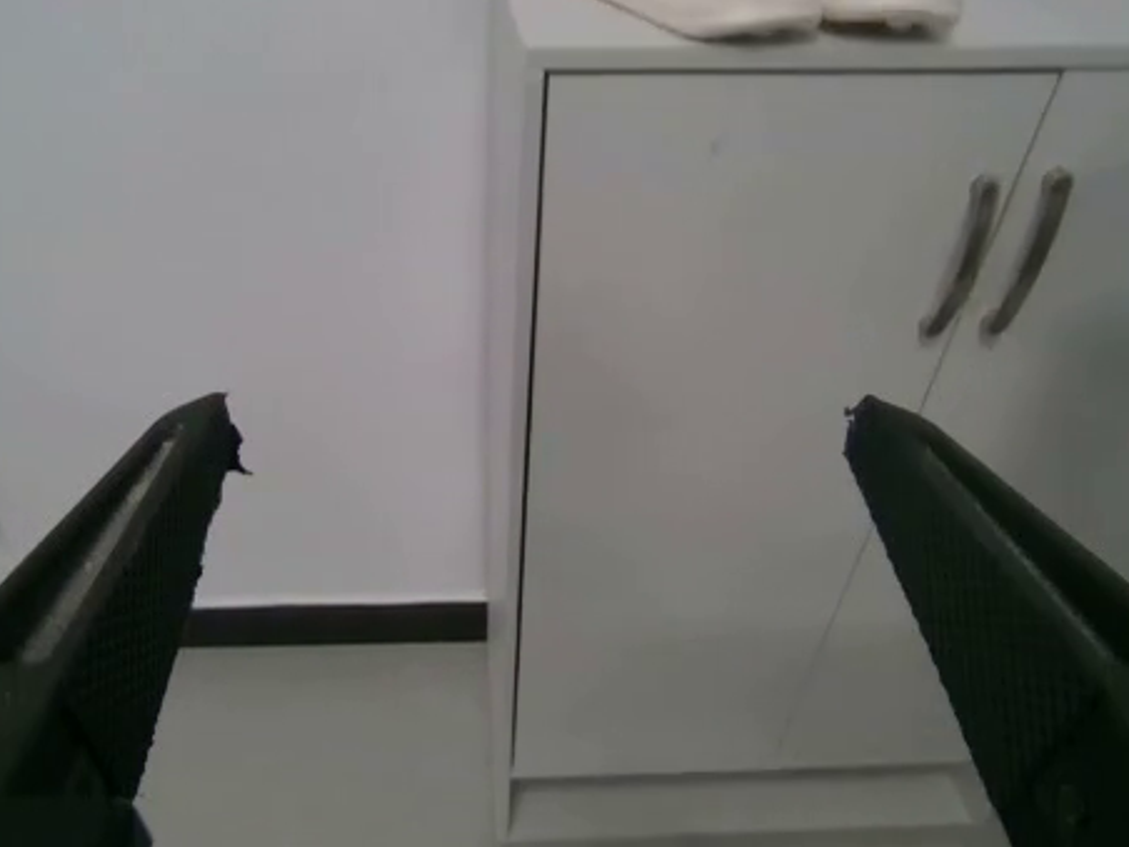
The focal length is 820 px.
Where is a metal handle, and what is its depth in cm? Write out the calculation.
Position in the image: (1057, 181)
Edge pixels: (996, 335), (1064, 171)
Apparent span = sqrt((1064 - 996)^2 + (335 - 171)^2) = 178 px
True span ≈ 7.7 cm
Depth = focal length * true span / apparent span = 820 * 7.7 / 178 = 35.5 cm
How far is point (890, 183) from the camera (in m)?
0.347
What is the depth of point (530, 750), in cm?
61.6
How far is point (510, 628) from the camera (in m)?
0.515
